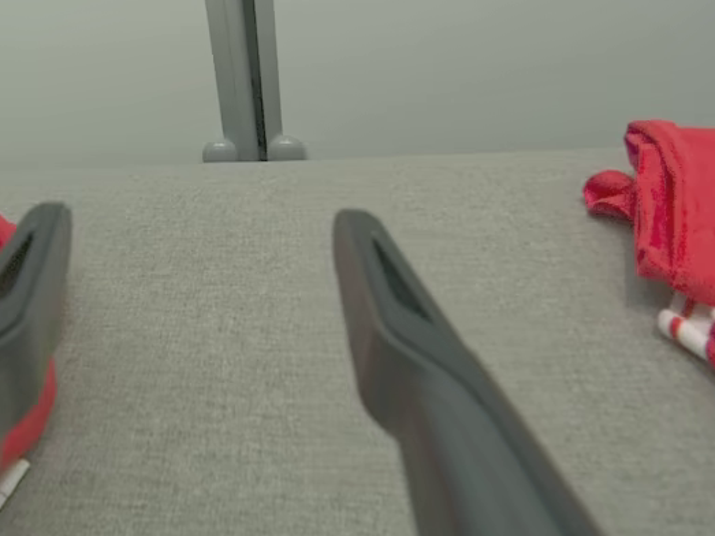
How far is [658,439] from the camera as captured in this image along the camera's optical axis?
23.5 centimetres

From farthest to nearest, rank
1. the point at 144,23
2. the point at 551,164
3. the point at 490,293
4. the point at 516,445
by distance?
the point at 144,23, the point at 551,164, the point at 490,293, the point at 516,445

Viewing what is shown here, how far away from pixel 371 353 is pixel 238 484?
141mm

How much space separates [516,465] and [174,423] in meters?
0.176

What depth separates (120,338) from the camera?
0.260 metres

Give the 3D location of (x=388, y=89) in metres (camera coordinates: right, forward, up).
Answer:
(0.030, 0.657, 0.175)

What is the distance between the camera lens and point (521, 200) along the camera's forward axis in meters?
0.360

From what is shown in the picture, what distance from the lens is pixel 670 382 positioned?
10.03 inches

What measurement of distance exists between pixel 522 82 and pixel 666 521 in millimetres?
511

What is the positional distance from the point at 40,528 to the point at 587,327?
0.671 ft

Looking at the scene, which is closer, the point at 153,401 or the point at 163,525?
the point at 163,525

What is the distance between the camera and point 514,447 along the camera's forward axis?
0.076 metres

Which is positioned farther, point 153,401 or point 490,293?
point 490,293

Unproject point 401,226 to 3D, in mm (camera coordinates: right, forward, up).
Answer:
(20, 332, 21)

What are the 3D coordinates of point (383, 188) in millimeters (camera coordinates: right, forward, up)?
(13, 374, 44)

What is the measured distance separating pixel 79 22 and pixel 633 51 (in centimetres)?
51.9

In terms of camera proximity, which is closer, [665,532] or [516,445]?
[516,445]

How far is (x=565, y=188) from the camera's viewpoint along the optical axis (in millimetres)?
371

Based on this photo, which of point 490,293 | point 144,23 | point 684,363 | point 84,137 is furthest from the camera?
point 84,137

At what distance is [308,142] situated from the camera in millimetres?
692

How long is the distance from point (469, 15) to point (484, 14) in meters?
0.013

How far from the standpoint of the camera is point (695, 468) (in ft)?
0.745

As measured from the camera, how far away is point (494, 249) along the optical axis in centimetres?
31.7
